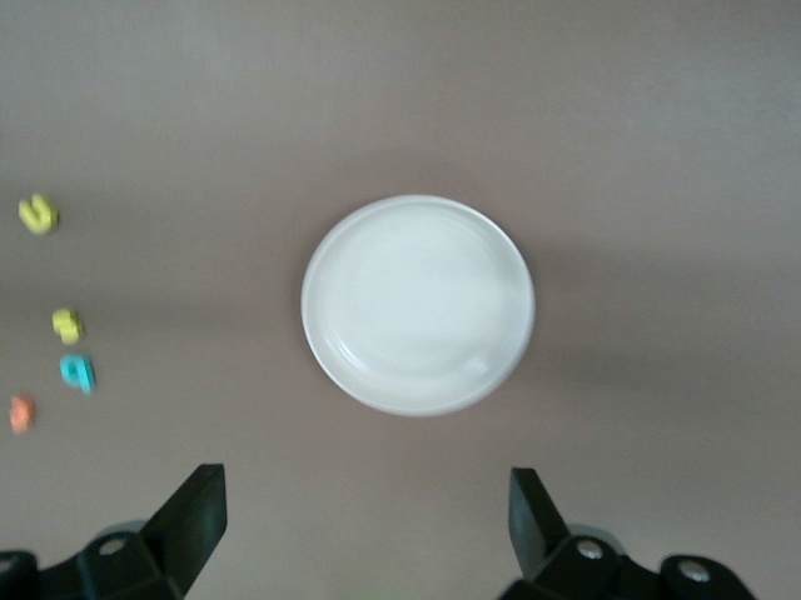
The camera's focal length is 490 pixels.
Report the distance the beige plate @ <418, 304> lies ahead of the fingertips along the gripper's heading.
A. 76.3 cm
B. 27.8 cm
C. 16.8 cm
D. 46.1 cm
B
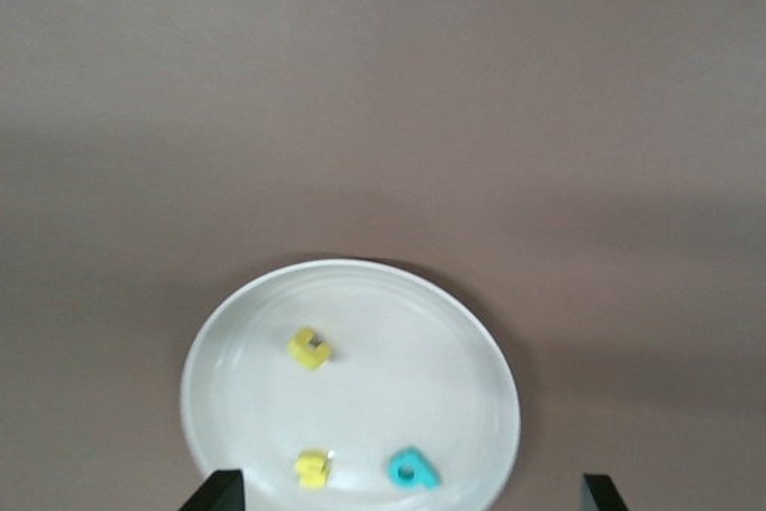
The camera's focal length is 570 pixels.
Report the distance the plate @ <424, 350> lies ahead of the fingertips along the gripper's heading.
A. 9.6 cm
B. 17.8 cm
B
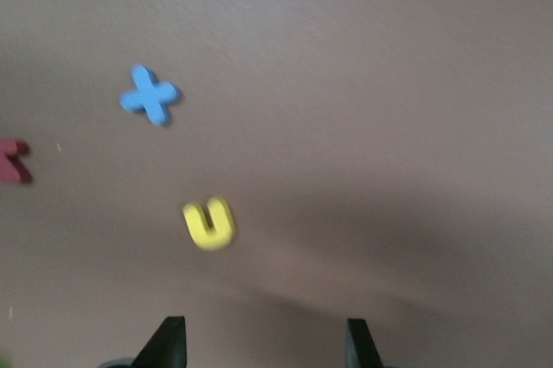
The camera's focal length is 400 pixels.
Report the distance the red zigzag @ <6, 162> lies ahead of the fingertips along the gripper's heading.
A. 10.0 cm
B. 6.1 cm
B
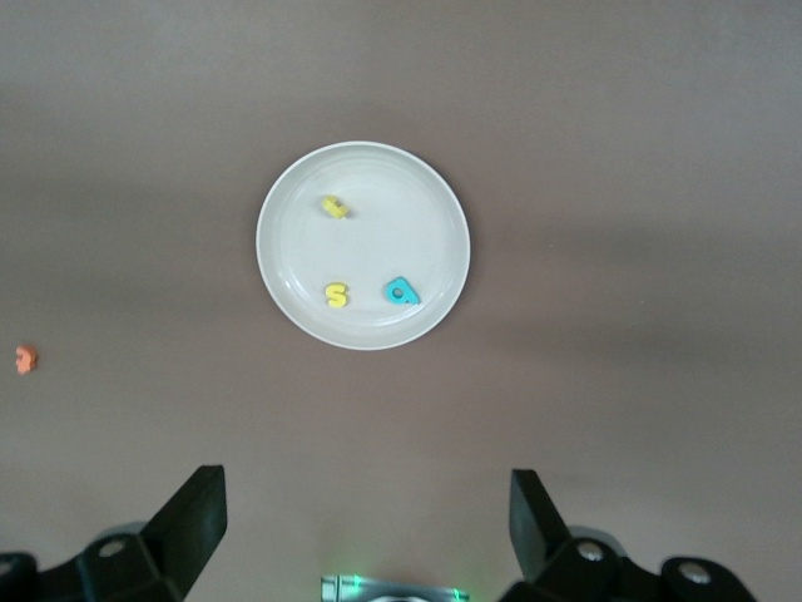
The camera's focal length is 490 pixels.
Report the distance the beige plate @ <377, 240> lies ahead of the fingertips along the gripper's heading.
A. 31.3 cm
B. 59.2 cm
A
